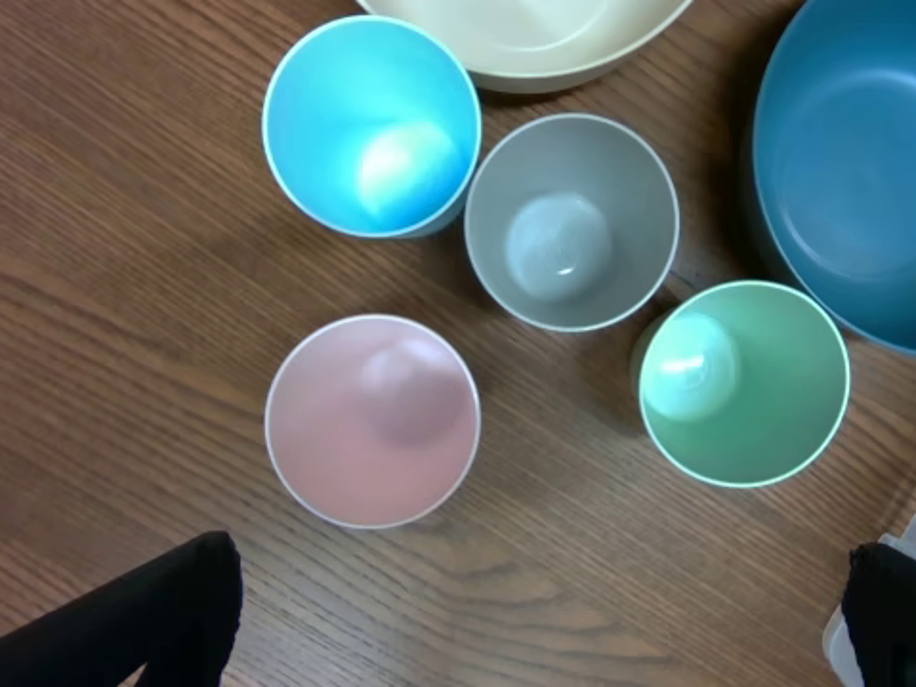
Along the gripper's pointing direction, the pink cup located at (374, 416) lies ahead of the fingertips by 179 millimetres.
The lateral correction needed for the pink cup located at (374, 416) is to the left.
For the fingertips to be even with the green cup located at (739, 365), the arm must advance 200 millimetres.
